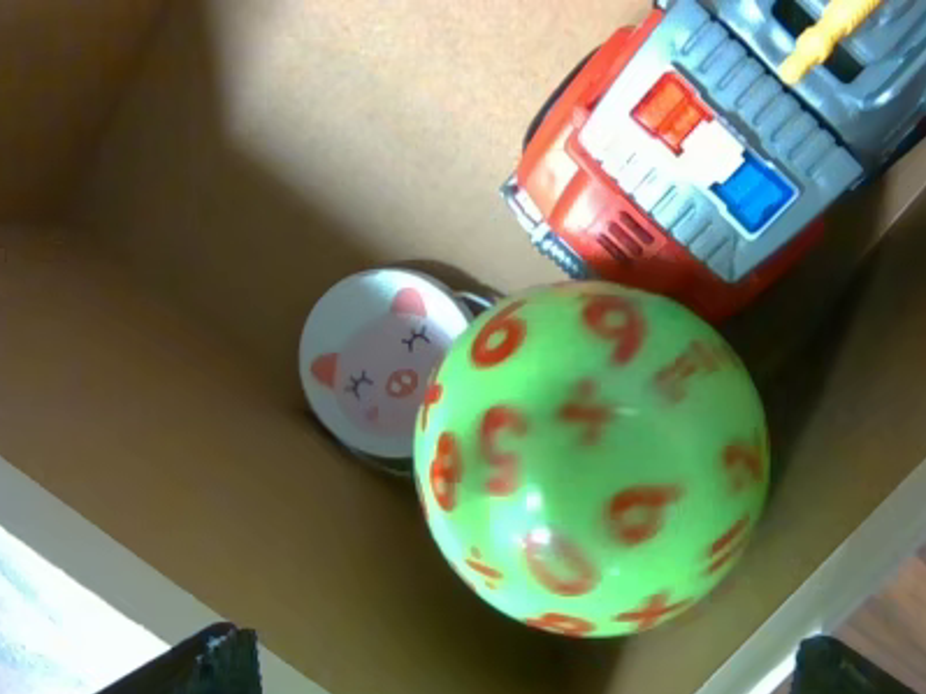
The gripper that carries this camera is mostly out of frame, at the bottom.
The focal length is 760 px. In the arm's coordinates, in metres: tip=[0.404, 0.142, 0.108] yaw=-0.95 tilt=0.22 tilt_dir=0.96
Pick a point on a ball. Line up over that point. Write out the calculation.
Ball: at (590, 439)
Going straight down, the gripper lands at: (533, 589)
Gap right in the image ~ 0.009 m
Gap up in the image ~ 0.025 m
Image right, in the arm's axes = (cos(yaw), sin(yaw)) = (cos(-0.95), sin(-0.95)) = (0.582, -0.813)
Image up, in the arm's axes = (-sin(yaw), cos(yaw)) = (0.813, 0.582)
Move = gap right * image right + gap up * image up = 0.009 * (0.582, -0.813) + 0.025 * (0.813, 0.582) = (0.026, 0.007) m
New position = tip + move = (0.404, 0.142) + (0.026, 0.007) = (0.430, 0.149) m
Length of the move = sqrt(0.026**2 + 0.007**2) = 0.027 m
Already lined up (within 0.02 m)? 0.027 >= 0.02, so no
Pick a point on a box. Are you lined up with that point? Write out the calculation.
Box: at (96, 177)
Going straight down, the gripper lands at: (533, 589)
Gap right in the image ~ -0.125 m
Gap up in the image ~ 0.072 m
Image right, in the arm's axes = (cos(yaw), sin(yaw)) = (cos(-0.95), sin(-0.95)) = (0.582, -0.813)
Image up, in the arm's axes = (-sin(yaw), cos(yaw)) = (0.813, 0.582)
Move = gap right * image right + gap up * image up = -0.125 * (0.582, -0.813) + 0.072 * (0.813, 0.582) = (-0.014, 0.144) m
New position = tip + move = (0.404, 0.142) + (-0.014, 0.144) = (0.390, 0.286) m
Length of the move = sqrt((-0.014)**2 + 0.144**2) = 0.145 m
Lined up (within 0.02 m)? 0.145 >= 0.02, so no
